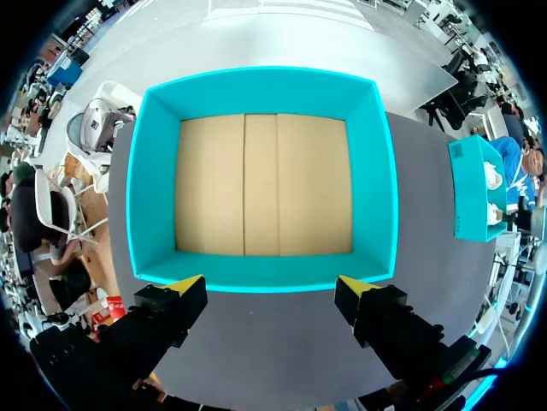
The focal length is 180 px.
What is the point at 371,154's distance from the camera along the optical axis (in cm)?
25.1

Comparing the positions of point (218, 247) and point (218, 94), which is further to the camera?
point (218, 247)

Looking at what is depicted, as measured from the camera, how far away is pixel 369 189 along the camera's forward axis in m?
0.267

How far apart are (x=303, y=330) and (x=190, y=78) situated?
526 millimetres

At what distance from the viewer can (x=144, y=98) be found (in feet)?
0.638

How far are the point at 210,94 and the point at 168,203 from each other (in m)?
0.215

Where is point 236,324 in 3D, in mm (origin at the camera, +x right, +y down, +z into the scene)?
(-78, 252, 338)

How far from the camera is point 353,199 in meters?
0.329

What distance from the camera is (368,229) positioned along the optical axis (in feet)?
0.893

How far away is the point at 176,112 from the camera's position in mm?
290

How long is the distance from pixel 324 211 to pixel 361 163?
114 mm

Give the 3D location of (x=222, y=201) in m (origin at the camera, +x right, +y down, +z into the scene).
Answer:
(-0.092, -0.015, 0.331)

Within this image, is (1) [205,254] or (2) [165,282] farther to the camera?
(1) [205,254]

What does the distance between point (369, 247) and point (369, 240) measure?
0.038ft

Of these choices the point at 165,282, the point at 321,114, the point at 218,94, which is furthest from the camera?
the point at 321,114

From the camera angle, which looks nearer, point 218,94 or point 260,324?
point 218,94

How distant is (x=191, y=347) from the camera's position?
1.103ft

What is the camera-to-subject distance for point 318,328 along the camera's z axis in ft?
1.114

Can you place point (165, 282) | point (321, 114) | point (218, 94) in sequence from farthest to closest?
point (321, 114)
point (218, 94)
point (165, 282)

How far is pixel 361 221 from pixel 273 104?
26.8 centimetres

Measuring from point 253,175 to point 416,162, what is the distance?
16.08 inches

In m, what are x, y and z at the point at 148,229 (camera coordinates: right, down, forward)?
(-0.198, 0.032, 0.240)

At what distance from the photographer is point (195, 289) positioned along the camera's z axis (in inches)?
3.39
